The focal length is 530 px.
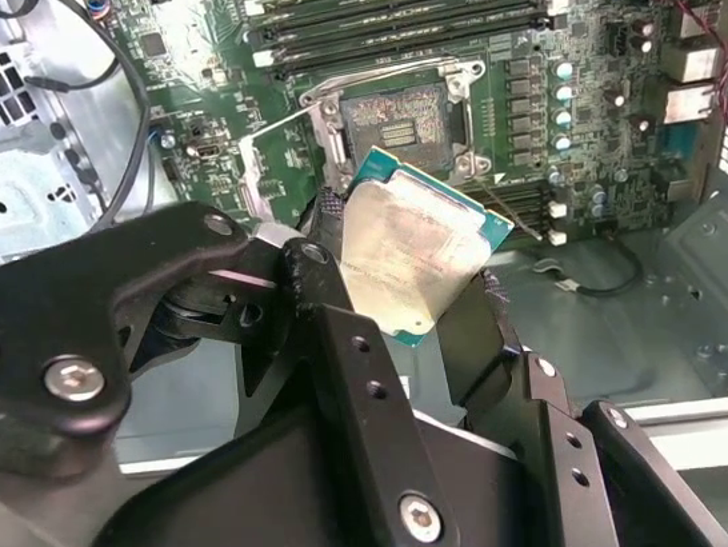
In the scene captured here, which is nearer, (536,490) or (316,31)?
(536,490)

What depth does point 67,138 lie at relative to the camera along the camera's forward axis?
0.33 meters

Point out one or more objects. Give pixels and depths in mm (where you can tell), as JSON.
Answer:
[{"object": "thin wire locking lever", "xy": [383, 78]}, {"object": "cpu cover", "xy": [278, 172], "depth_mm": 324}]

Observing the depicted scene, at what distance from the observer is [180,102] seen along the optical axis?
302 mm

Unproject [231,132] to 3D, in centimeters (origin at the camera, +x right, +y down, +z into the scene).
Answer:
(-7.7, -8.2, 31.1)

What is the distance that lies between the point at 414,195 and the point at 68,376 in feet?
0.31

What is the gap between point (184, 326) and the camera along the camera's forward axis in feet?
0.33

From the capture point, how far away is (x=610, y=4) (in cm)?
26.8

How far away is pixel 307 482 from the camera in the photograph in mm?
66

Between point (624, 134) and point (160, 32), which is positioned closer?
point (160, 32)

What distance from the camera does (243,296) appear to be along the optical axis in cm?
10.6

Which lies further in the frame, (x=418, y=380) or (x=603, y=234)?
(x=603, y=234)

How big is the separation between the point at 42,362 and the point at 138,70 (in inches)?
10.88

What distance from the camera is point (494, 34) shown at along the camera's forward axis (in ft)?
0.91

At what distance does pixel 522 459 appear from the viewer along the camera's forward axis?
92 millimetres

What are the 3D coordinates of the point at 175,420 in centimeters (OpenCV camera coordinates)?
(-9.9, 7.7, 27.5)
